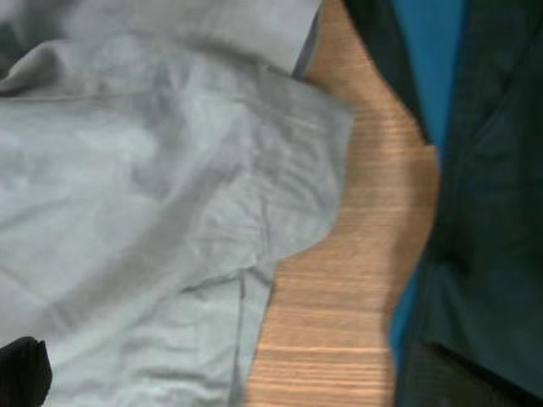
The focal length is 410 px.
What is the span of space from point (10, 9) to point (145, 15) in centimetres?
9.1

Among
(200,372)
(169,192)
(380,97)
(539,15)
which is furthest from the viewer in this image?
(200,372)

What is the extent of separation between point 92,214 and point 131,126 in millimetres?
68

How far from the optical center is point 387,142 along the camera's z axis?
239 mm

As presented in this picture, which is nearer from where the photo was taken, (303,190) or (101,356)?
(303,190)

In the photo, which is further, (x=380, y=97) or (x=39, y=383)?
(x=380, y=97)

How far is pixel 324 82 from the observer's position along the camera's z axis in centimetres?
23.5

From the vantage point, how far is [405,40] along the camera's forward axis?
210 millimetres

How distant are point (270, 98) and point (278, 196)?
5.8 centimetres

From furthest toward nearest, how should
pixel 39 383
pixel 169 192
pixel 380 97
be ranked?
pixel 169 192 > pixel 380 97 > pixel 39 383

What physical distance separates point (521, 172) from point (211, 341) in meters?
0.209

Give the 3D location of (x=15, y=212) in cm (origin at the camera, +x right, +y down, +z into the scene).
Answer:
(-18.2, 0.7, 27.1)

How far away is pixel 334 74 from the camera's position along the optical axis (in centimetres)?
23.3

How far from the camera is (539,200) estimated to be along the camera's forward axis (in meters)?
0.217

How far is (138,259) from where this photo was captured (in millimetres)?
272

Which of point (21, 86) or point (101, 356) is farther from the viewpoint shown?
point (101, 356)

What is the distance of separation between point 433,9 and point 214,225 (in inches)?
6.53

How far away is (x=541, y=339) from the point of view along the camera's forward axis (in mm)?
238

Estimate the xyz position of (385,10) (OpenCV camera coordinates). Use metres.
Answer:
(0.056, -0.096, 0.211)

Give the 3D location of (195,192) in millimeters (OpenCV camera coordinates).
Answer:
(-49, -7, 257)

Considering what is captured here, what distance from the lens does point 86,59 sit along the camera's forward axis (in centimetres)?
24.4

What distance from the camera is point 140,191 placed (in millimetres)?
260

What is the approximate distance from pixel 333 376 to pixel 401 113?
0.173m
